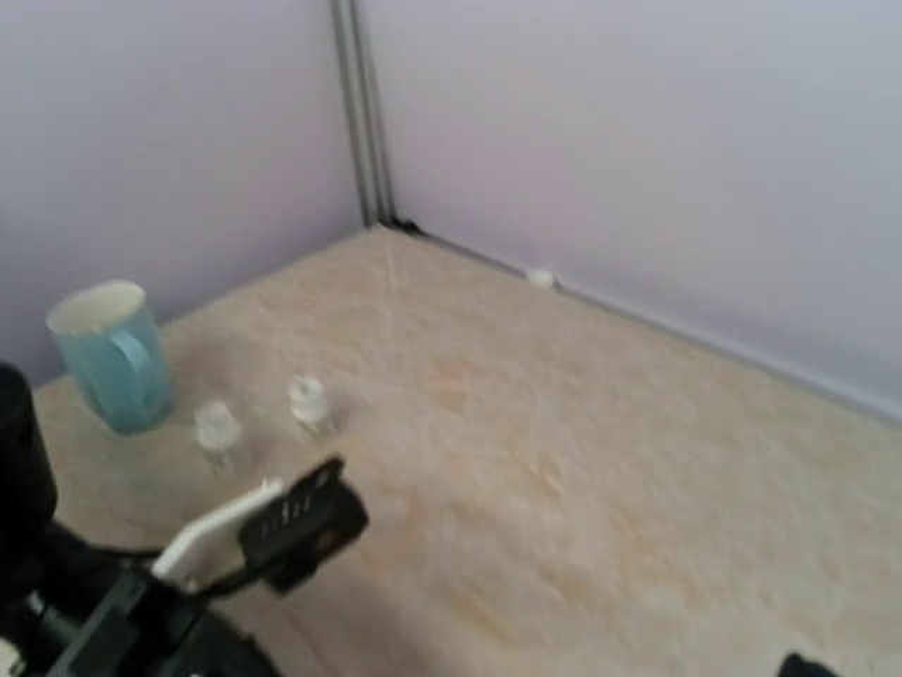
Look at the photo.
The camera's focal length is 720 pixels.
Prompt: Looking at the picture, what's the actual width of the small white bottle at (217, 426), in cm? Roughly is fine. Number only.
Response: 3

Prompt: What's the range from the camera to the small white bottle at (217, 426), in cm? Roughly is fine. Number only.
Response: 50

Prompt: Give me the longest visible dimension of the small white bottle at (217, 426). I need it in cm. Roughly is fine. Number only.
Response: 5

